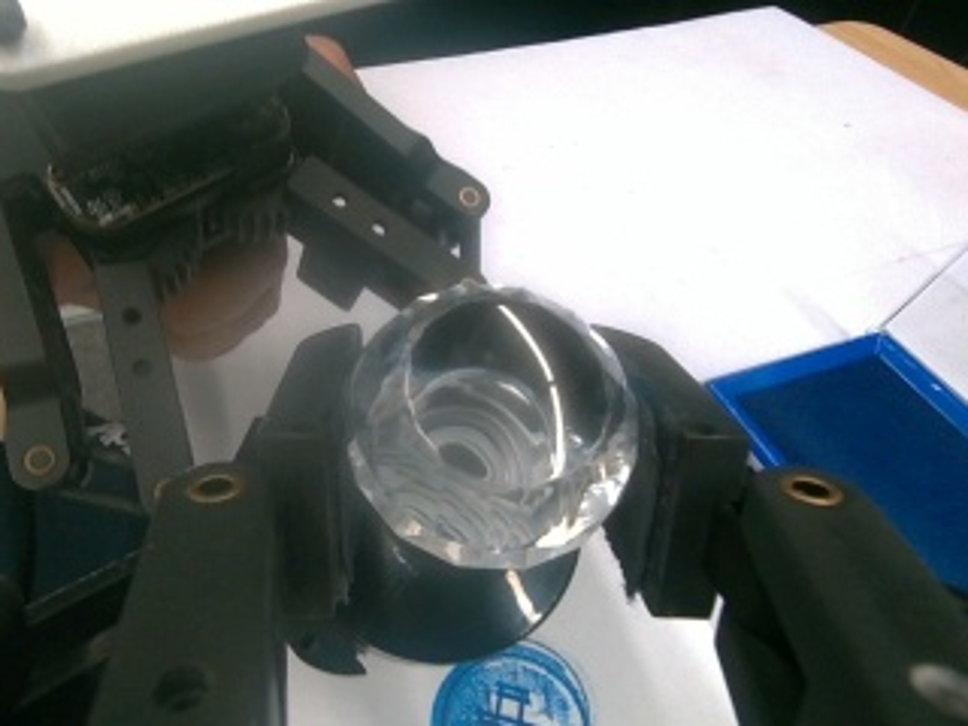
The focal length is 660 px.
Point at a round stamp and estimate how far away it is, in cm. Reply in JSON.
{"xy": [521, 688], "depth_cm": 18.5}
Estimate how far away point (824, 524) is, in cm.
6.3
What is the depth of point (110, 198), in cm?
11.8
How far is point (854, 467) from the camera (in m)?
0.218
